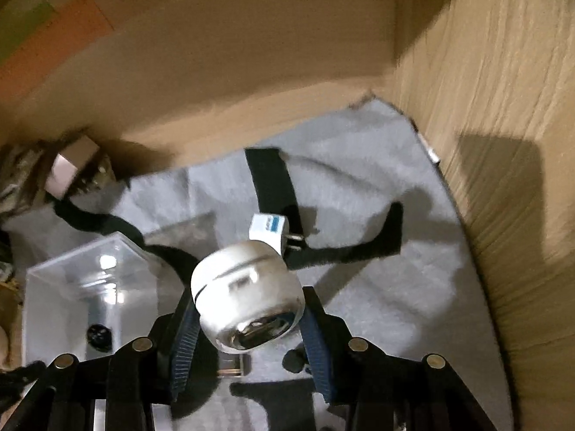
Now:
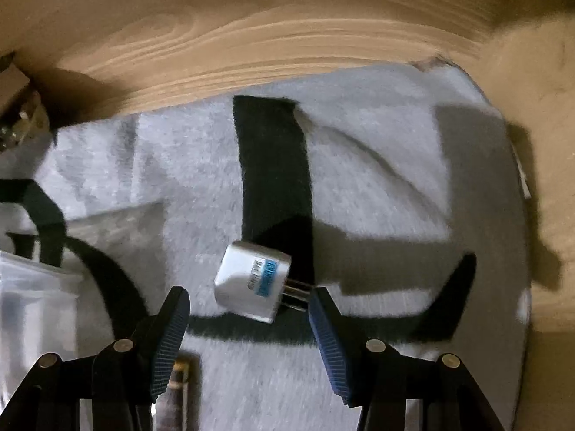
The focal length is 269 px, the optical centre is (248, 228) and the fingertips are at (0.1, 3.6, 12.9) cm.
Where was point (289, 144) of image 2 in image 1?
[278, 169]
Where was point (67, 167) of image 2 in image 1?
[141, 202]
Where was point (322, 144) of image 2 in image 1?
[295, 165]
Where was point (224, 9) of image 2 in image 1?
[229, 97]
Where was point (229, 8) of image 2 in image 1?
[232, 96]
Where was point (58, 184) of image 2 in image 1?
[135, 213]
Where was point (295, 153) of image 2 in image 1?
[282, 173]
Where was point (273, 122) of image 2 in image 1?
[267, 159]
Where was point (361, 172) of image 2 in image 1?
[320, 176]
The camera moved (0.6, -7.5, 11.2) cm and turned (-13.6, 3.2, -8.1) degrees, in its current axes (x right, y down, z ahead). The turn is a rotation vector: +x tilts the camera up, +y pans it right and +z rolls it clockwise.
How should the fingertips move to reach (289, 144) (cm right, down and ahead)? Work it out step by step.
Match in image 1: (278, 169)
Lens distortion: small
With the camera's turn undone = (278, 169) rotated by (13.6, -3.2, 8.1) degrees = (278, 102)
Shift in y = 102 - 144 = -42 px
Pixels from centre = 102 - 228 = -126 px
Depth = (focal length * move down - pixels from centre * move ahead) / shift = (269 * (-7.5) - (-126) * 11.2) / (-42) = (-2017.5 - (-1411.2)) / (-42) = -606.3 / (-42) = 14.4 cm
Right of the camera ~ 2.3 cm
Down from the camera ~ -4.8 cm
From the fingertips = (right, down, depth) - fingertips = (2.3, -4.8, 14.4) - (0.1, 3.6, 12.9) = (2.2, -8.4, 1.5) cm
Between the fingers? no
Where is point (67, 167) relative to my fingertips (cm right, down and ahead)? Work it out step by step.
Match in image 1: (141, 202)
Lens distortion: too large to triangulate
Estimated depth ~ 17.6 cm
Right of the camera ~ -14.6 cm
Down from the camera ~ -4.9 cm
From the fingertips = (right, down, depth) - fingertips = (-14.6, -4.9, 17.6) - (0.1, 3.6, 12.9) = (-14.7, -8.5, 4.7) cm
Between the fingers? no
